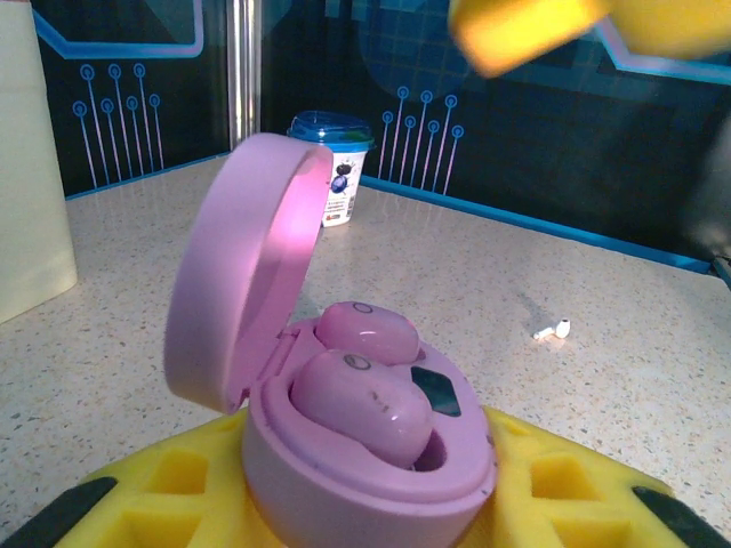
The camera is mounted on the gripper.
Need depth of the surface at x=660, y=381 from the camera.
roughly 33.2 centimeters
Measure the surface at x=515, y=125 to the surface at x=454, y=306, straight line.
roughly 34.2 centimeters
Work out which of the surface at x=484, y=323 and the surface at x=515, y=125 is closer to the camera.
the surface at x=484, y=323
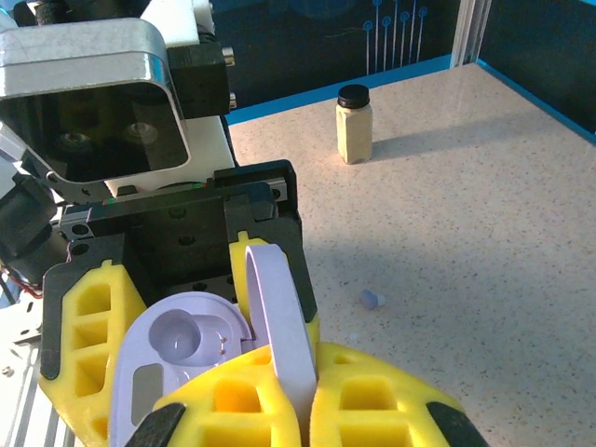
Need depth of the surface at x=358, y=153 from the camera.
roughly 53.8 centimeters
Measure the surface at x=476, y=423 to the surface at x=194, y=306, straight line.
roughly 30.4 centimeters
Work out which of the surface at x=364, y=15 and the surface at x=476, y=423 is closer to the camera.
the surface at x=476, y=423
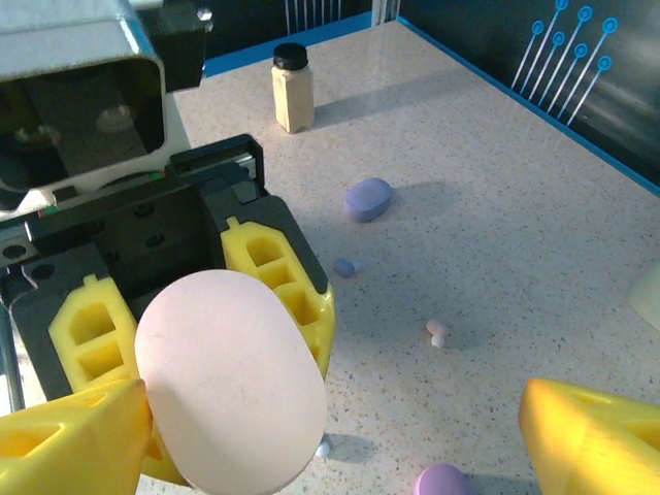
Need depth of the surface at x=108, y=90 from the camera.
roughly 8.9 centimeters
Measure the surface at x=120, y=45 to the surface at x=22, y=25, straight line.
roughly 1.7 centimeters
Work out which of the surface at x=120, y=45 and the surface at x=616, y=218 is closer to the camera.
the surface at x=120, y=45
